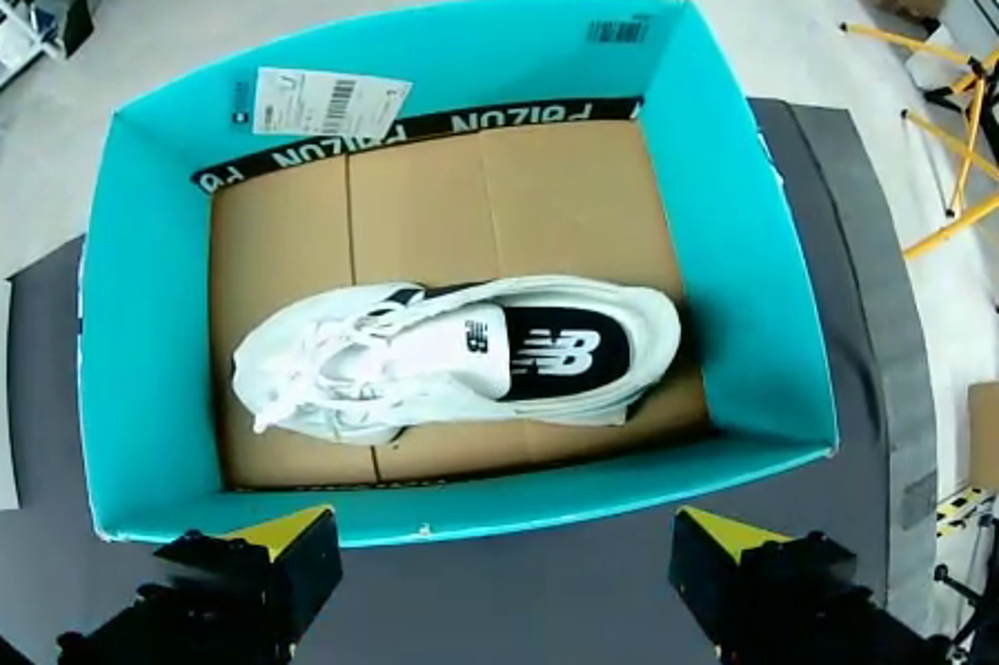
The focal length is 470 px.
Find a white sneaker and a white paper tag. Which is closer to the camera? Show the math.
White sneaker: pixel (463, 354), depth ≈ 24.8 cm
White paper tag: pixel (332, 98), depth ≈ 28.2 cm
Depths: 24.8 < 28.2
Closer: white sneaker
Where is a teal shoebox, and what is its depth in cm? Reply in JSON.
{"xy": [430, 50], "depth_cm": 25.6}
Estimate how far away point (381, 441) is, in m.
0.32
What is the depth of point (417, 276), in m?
0.35
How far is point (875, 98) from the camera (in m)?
1.29
